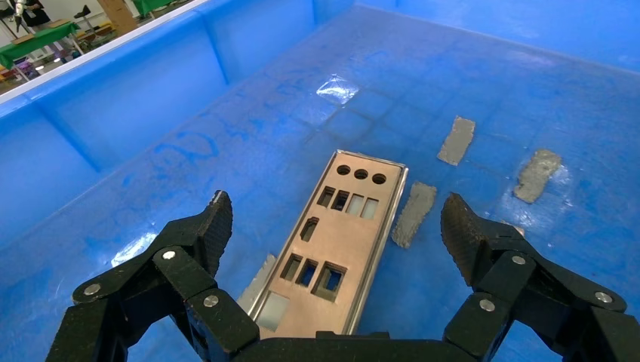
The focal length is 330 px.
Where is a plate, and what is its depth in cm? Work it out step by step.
Pixel: (339, 226)
Opposite edges: (290, 236), (377, 266)
Span in the image = sqrt((377 - 290)**2 + (266 - 236)**2) = 92 px
Actual span ~ 5.2 cm
Depth = focal length * actual span / span in the image = 330 * 5.2 / 92 = 18.7 cm
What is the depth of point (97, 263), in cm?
21.0
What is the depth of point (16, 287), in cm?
20.5
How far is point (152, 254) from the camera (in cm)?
11.0
